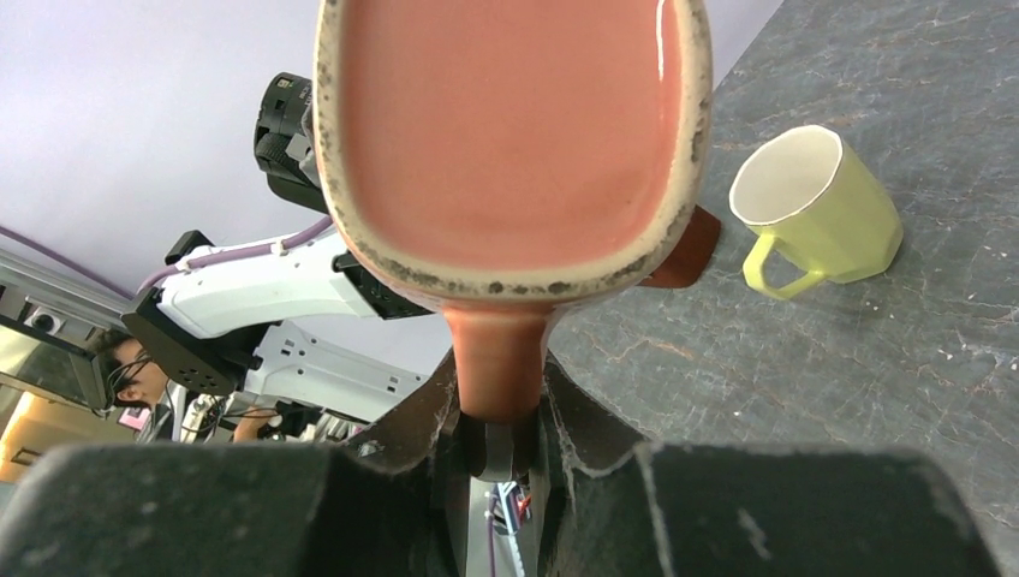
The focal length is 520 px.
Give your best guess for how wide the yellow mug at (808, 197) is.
Maybe 95 millimetres.
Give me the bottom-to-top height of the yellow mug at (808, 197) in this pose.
It's 113 millimetres tall.
